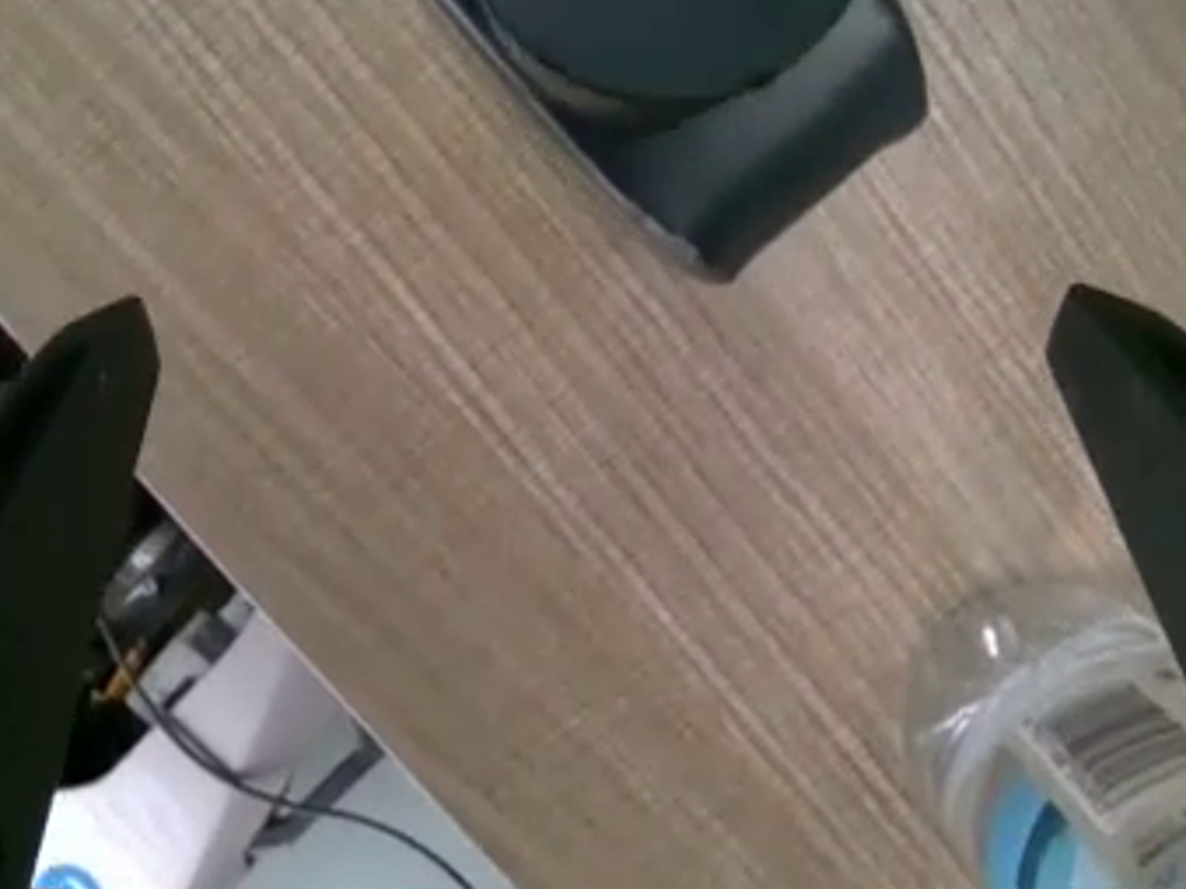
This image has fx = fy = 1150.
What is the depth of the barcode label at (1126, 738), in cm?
17.8
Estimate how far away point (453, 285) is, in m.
0.223
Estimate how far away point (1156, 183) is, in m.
0.214
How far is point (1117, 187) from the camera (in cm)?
21.4
